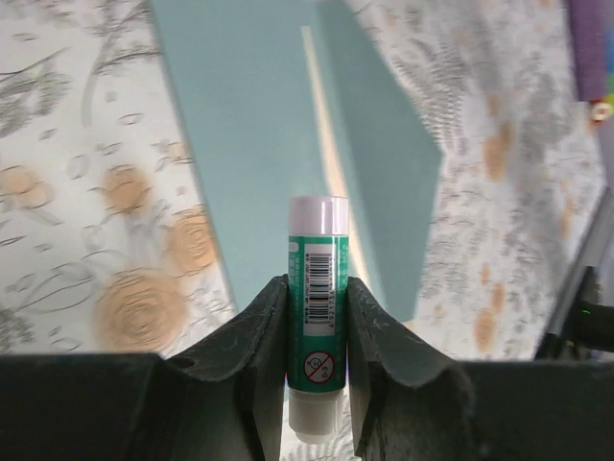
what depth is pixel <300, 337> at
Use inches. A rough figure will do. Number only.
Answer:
5
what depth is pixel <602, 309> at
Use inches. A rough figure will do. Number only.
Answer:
21
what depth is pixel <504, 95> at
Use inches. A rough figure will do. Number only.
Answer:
17
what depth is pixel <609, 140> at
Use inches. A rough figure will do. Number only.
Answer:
27
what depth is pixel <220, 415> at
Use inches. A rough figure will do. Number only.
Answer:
2
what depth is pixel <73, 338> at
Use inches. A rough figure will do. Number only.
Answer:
7
